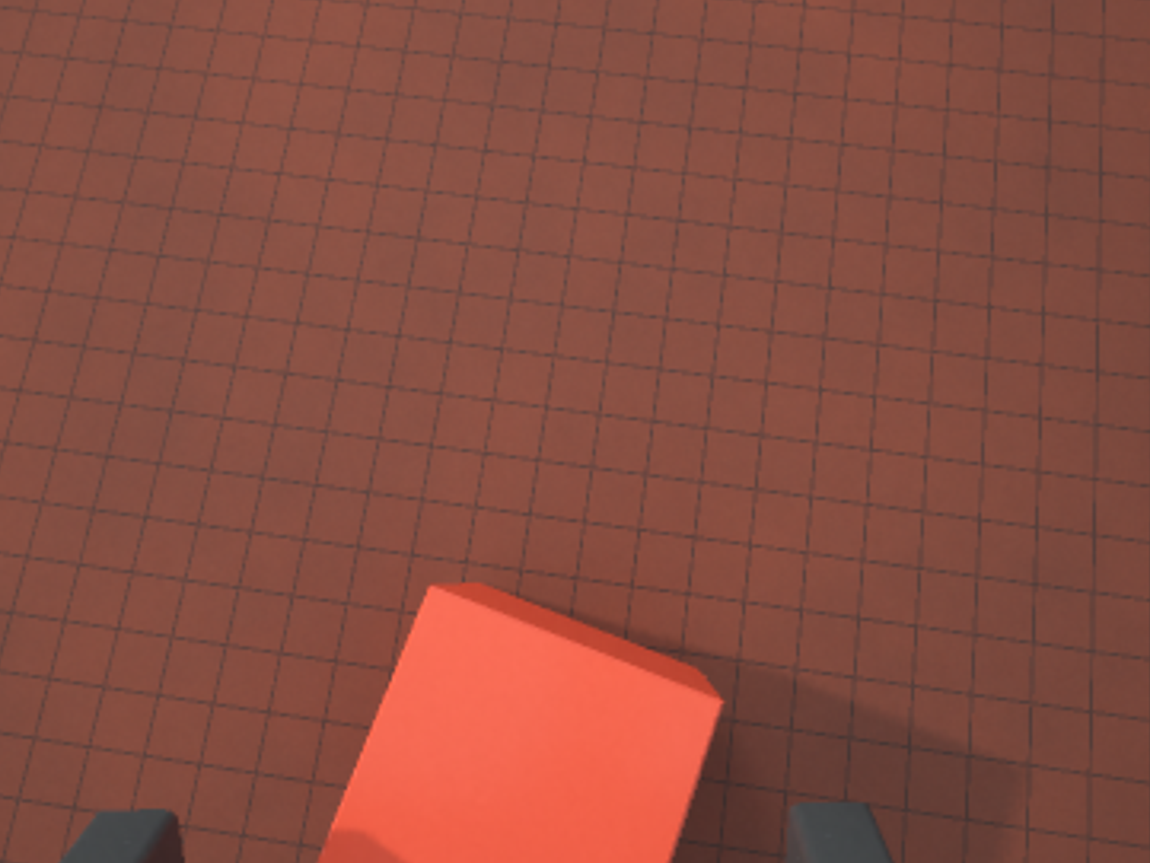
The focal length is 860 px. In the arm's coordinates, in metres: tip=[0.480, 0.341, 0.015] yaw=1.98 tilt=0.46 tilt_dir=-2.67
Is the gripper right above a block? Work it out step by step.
Block: at (517, 788)
Spot straight below the gripper: (498, 813)
Offset right in the picture ≈ 0.003 m
Offset up in the picture ≈ 0.003 m
Picture right, in the arm's axes = (cos(yaw), sin(yaw)) = (cos(1.98), sin(1.98)) = (-0.398, 0.917)
Picture up, in the arm's axes = (-sin(yaw), cos(yaw)) = (-0.917, -0.398)
Move = offset right × picture right + offset up × picture up = 0.003 × (-0.398, 0.917) + 0.003 × (-0.917, -0.398) = (-0.004, 0.002) m
Target = tip + move = (0.480, 0.341) + (-0.004, 0.002) = (0.476, 0.343) m
Distance to move = √((-0.004)² + 0.002²) = 0.004 m
Lined up (within 0.02 m)? 0.004 < 0.02, so yes
